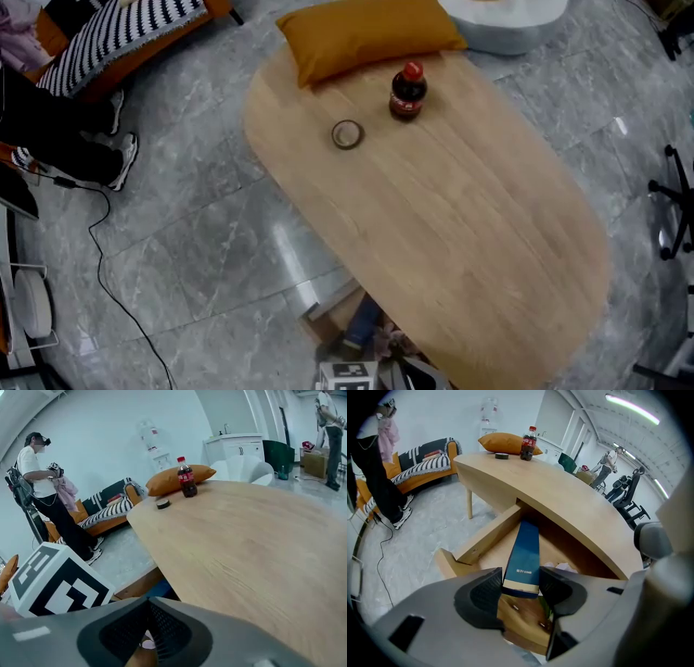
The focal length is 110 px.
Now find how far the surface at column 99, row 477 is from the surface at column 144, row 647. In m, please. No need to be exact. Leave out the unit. 2.1
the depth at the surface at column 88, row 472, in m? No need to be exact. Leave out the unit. 1.4
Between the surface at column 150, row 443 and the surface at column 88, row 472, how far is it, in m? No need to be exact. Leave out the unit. 1.1
